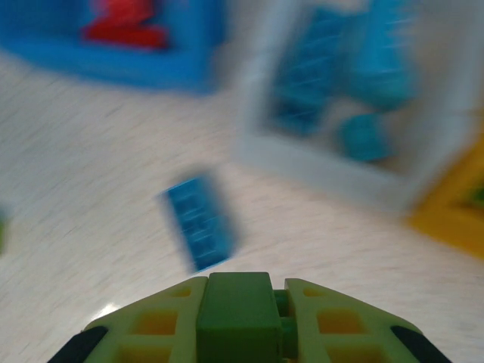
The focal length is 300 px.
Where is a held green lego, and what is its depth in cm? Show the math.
Location: (234, 318)
Edges: (197, 317), (280, 317)
Apparent size = 280 - 197 = 83 px
True size ~ 1.8 cm
Distance from the camera = focal length * true size / apparent size = 300 * 1.8 / 83 = 6.5 cm
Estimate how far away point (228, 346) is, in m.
0.06
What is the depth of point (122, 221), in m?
0.24
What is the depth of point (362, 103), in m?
0.23
